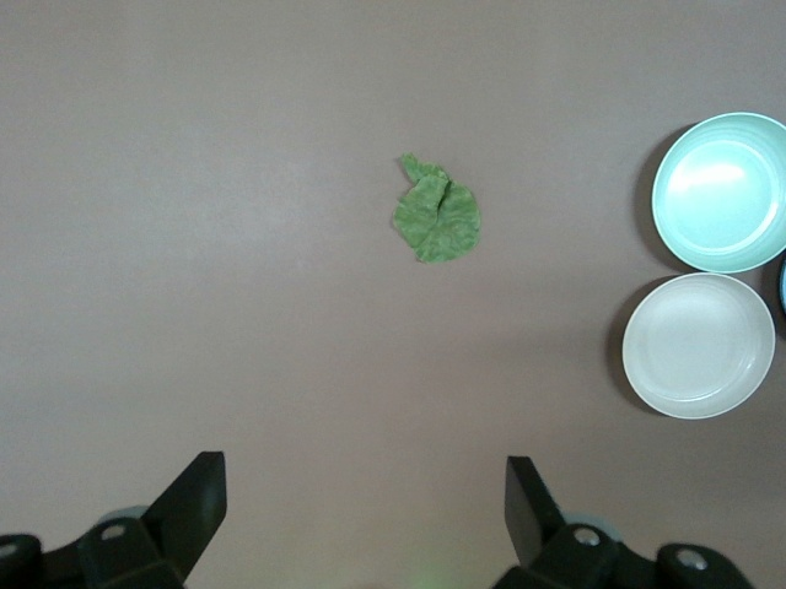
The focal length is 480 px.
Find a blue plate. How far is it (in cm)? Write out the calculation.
Position in the image: (719, 190)
Endpoints: (719, 115), (719, 271)
Size in pixels = 271 − 115 = 156 px
Physical size ≈ 19.4 cm
Depth = focal length × physical size ÷ size in pixels = 480 × 19.4 ÷ 156 = 59.7 cm
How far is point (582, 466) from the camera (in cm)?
67.2
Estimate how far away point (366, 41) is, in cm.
59.9
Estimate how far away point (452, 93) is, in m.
0.606
